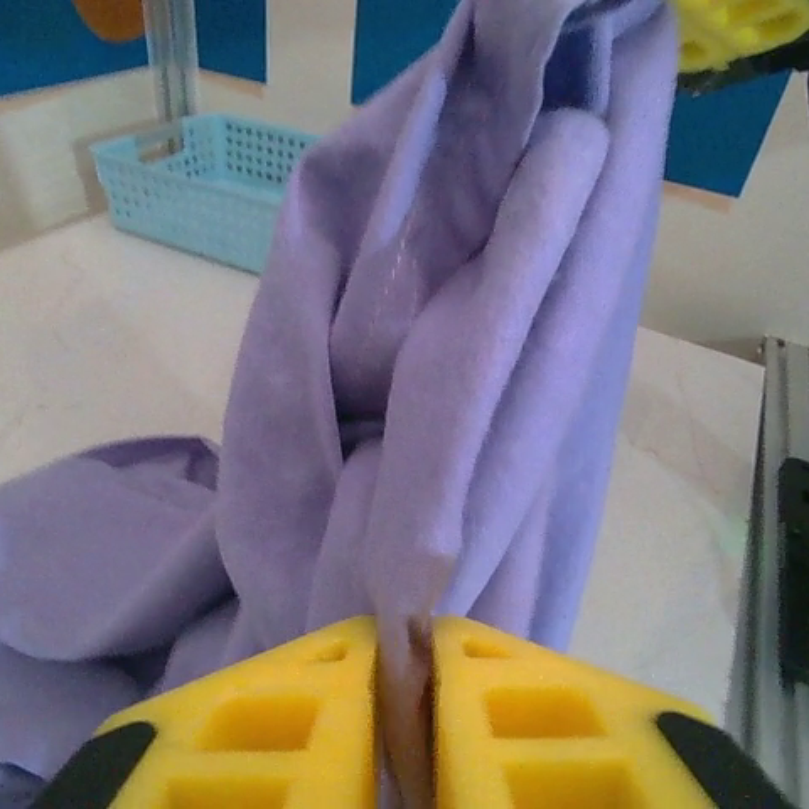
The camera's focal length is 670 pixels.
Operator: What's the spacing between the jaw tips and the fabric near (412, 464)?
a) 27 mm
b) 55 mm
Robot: a) 27 mm
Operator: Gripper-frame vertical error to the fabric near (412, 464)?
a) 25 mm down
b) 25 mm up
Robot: b) 25 mm up
